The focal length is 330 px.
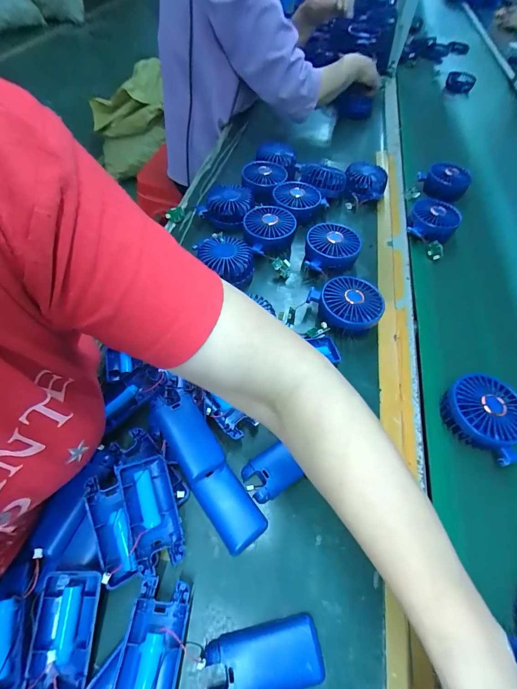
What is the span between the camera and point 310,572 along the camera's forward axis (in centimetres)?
31.0

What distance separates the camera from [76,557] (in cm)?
28.9

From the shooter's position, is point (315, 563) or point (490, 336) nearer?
point (315, 563)

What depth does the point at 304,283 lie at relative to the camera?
53.1 centimetres

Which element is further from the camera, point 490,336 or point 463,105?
point 463,105

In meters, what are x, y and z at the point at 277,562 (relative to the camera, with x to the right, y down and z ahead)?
(0.019, 0.212, 0.317)

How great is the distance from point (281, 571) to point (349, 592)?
2.57 inches

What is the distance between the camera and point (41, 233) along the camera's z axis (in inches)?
5.70

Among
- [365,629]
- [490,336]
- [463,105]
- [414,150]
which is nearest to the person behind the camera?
[365,629]

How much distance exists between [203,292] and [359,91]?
871 millimetres

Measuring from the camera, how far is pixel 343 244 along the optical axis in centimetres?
50.9

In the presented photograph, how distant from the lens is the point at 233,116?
0.783 m

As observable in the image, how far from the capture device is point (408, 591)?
199 mm

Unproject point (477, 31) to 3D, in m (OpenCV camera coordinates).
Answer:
(0.682, -0.975, 1.013)

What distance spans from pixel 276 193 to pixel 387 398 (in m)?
0.399

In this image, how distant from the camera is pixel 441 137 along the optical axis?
1121 millimetres

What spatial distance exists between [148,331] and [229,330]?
47 mm

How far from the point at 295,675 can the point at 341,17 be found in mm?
1130

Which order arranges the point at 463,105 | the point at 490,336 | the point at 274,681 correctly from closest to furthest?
the point at 274,681 < the point at 490,336 < the point at 463,105

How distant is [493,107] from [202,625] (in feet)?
4.600

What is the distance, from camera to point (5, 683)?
0.245m

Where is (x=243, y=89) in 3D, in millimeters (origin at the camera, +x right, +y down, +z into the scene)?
(-33, -542, 693)
